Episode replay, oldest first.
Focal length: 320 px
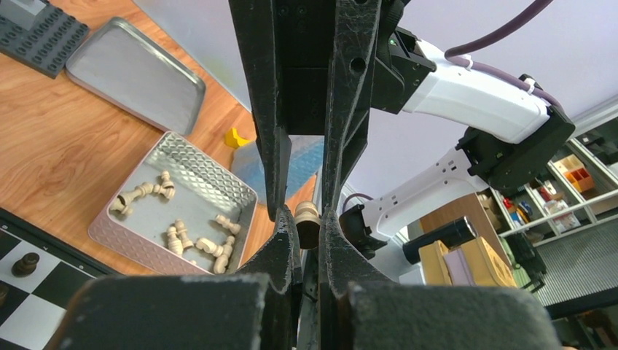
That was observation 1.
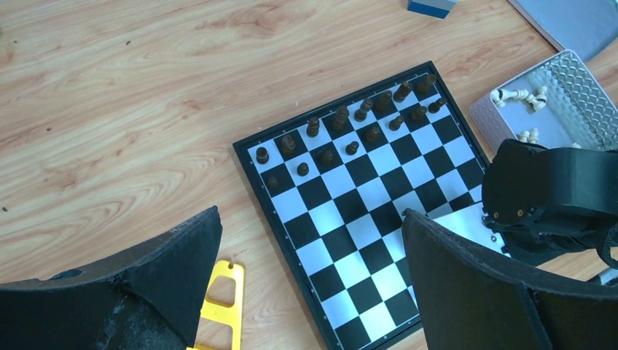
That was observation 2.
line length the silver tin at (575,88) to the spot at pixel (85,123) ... 28.4 inches
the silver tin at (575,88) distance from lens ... 19.3 inches
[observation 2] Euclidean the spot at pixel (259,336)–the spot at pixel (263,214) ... 6.0 inches
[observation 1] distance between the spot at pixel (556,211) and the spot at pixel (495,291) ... 193.1 inches
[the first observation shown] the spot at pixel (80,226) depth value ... 13.5 inches
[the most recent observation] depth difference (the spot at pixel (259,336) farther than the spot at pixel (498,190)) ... 6.7 inches
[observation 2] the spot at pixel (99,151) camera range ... 16.1 inches
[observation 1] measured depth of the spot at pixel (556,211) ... 153.1 inches
